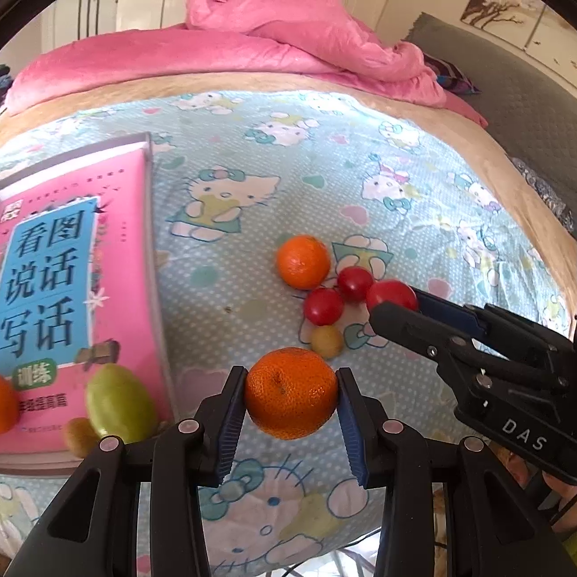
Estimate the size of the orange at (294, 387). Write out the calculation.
Real span ≈ 3.7 cm
Edges: (256, 424), (324, 360)
Span in pixels = sqrt((324 - 256)^2 + (424 - 360)^2) = 93 px
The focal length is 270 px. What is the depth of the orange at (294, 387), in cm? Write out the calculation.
Depth = focal length * real span / span in pixels = 270 * 3.7 / 93 = 10.7 cm
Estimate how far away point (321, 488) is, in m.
0.147
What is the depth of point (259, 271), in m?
0.216
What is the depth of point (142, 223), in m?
0.201
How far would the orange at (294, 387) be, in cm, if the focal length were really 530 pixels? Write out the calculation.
Depth = focal length * real span / span in pixels = 530 * 3.7 / 93 = 21.1 cm
